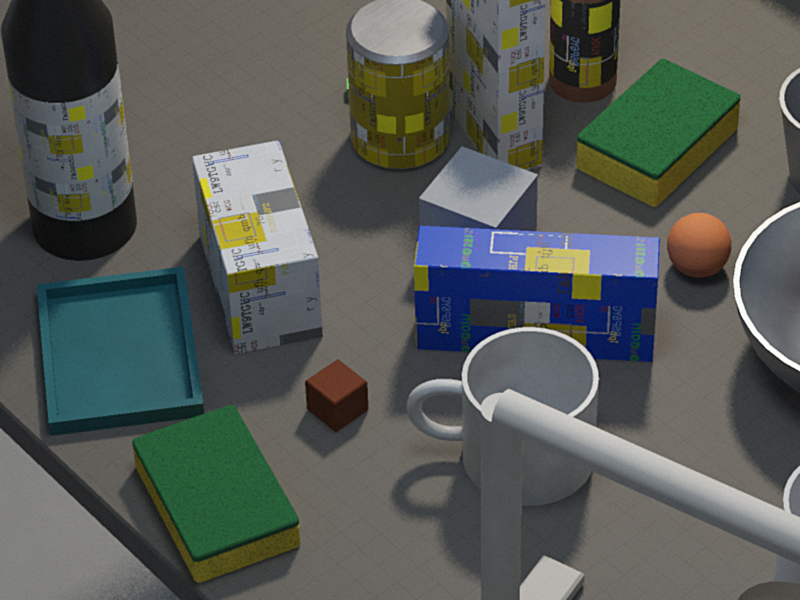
Give me the range from the camera to the can at [398, 83]. I need it in meters.
Answer:
Measured from the camera, the can at [398, 83] is 1.97m away.
Estimate the camera's range to the box at [536, 288]. I need it in meters.
Answer:
The distance between the lens and the box at [536, 288] is 1.86m.
Need depth of the sponge at [216, 493] from the camera. I need it in meters.
Answer:
From the viewpoint of this photo, the sponge at [216, 493] is 1.79m away.
Depth estimate for the point at [575, 280], please. I need it in meters.
Answer:
In camera coordinates, the point at [575, 280] has a depth of 1.85m.
